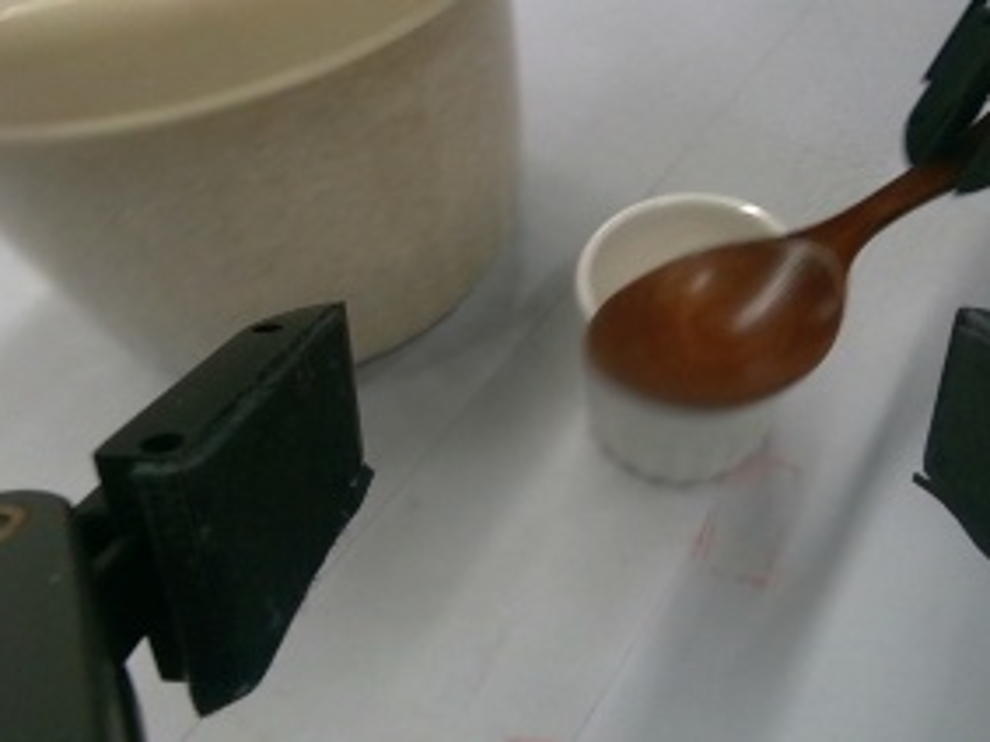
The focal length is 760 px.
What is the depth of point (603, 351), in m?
0.200
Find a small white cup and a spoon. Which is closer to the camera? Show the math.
Small white cup: at (680, 446), depth ≈ 22.6 cm
Spoon: at (722, 323), depth ≈ 18.7 cm
Compare the depths: 18.7 < 22.6
Closer: spoon
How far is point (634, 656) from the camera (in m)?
0.221
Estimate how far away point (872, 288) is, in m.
0.290
